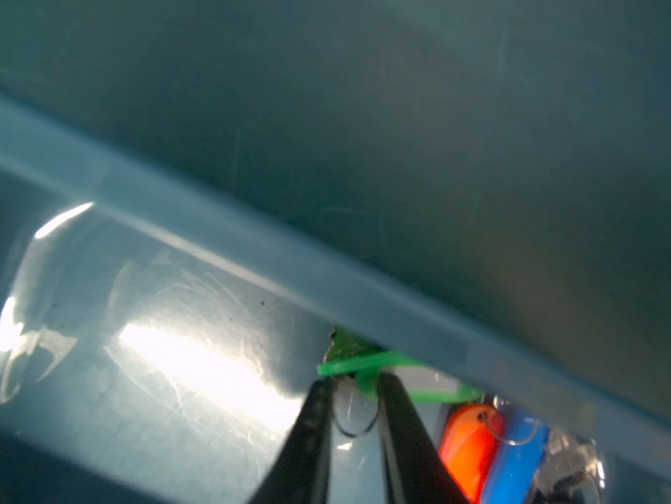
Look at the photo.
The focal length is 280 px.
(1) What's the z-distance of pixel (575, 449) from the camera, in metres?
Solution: around 0.102 metres
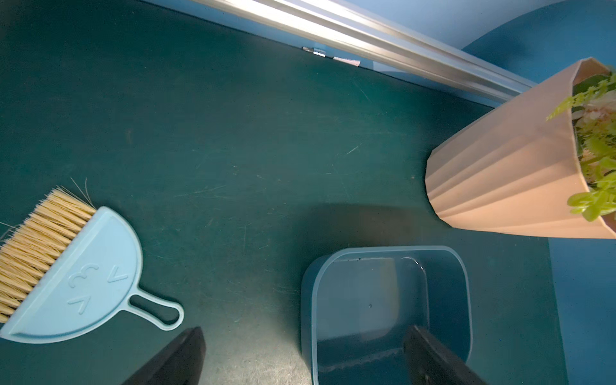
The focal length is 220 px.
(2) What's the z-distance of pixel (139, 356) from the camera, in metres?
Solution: around 0.213 metres
